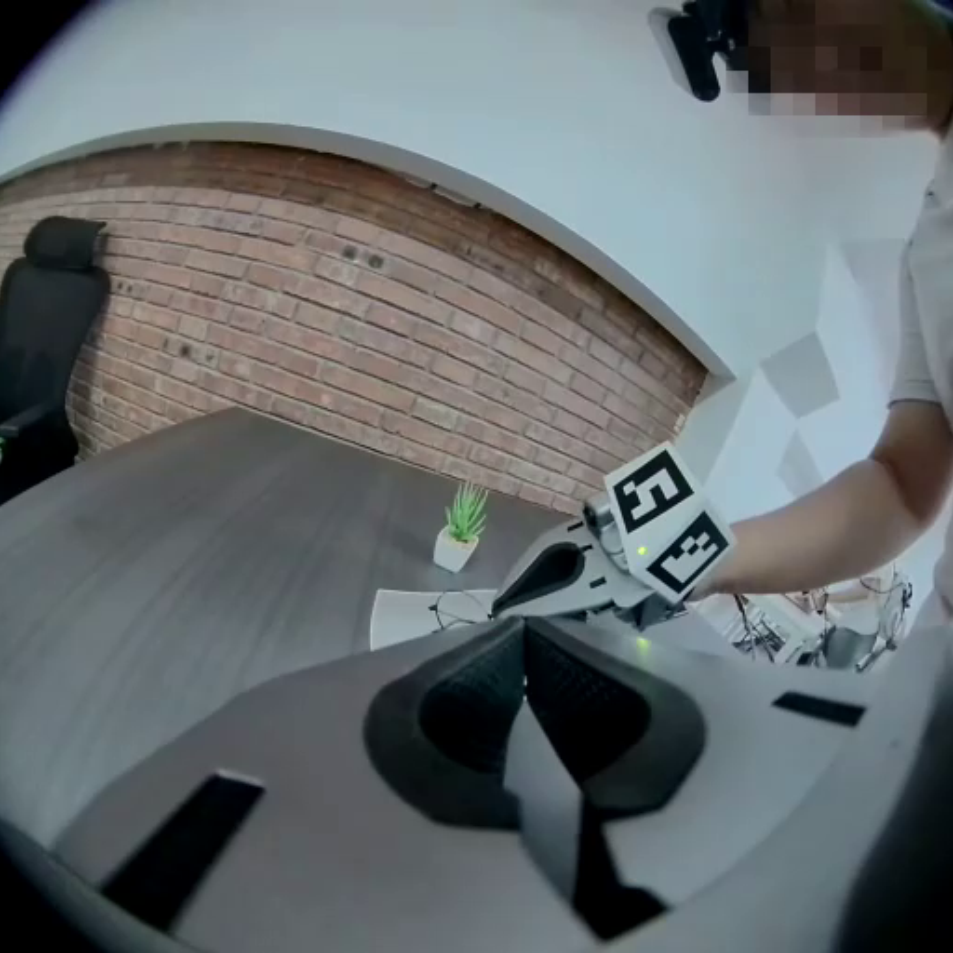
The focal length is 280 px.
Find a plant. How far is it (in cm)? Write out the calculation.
Position in the image: (466, 514)
Edges: (463, 542), (467, 485)
Apparent span = sqrt((467 - 463)^2 + (542 - 485)^2) = 57 px
Actual span ≈ 8.6 cm
Depth = focal length * actual span / apparent span = 280 * 8.6 / 57 = 42.2 cm
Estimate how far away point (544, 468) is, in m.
0.855
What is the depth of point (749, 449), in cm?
81.3
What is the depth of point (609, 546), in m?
0.196
